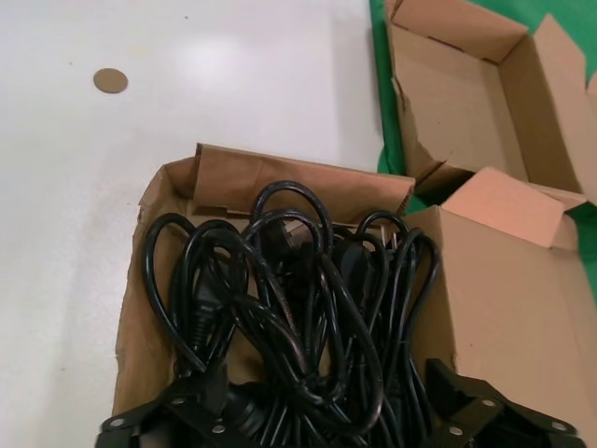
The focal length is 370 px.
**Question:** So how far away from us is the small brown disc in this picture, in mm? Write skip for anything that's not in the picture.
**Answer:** Roughly 307 mm.

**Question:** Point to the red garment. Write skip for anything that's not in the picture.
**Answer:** skip

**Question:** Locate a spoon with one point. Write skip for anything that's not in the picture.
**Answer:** skip

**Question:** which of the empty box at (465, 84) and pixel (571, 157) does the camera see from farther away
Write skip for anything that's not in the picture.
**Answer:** The empty box at (465, 84).

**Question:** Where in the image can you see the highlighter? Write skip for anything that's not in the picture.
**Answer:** skip

